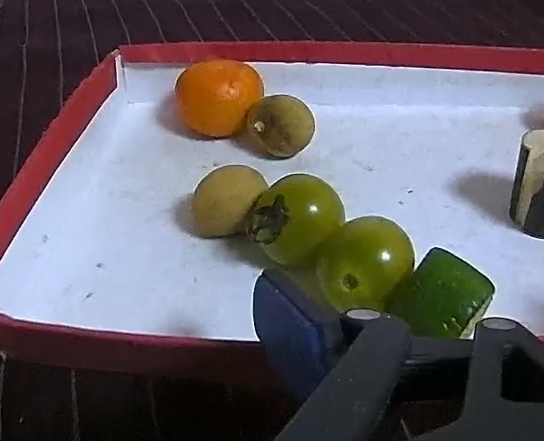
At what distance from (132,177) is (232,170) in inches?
2.26

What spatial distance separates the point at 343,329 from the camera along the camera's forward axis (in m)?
0.11

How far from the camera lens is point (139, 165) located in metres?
0.29

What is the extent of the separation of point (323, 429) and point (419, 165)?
0.747 feet

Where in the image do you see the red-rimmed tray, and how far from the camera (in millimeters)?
(35,165), 234 millimeters

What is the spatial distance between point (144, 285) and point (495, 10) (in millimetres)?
383

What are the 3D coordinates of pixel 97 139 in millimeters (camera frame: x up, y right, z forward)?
(39, -83, 289)

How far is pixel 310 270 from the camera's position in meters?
0.22

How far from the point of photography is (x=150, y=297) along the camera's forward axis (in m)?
0.22

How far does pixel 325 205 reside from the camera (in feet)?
0.71

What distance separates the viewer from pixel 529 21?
45.2 cm

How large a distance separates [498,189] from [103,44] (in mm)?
285

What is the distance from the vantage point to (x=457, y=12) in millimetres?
460

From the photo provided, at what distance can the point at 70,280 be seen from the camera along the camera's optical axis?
0.23m

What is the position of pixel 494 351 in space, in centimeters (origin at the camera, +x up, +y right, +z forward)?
(-2.1, 3.6, 9.3)

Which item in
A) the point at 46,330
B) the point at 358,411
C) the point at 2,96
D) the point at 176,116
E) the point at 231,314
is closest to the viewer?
the point at 358,411

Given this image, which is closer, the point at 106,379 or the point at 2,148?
the point at 106,379

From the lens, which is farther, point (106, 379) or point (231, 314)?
point (231, 314)
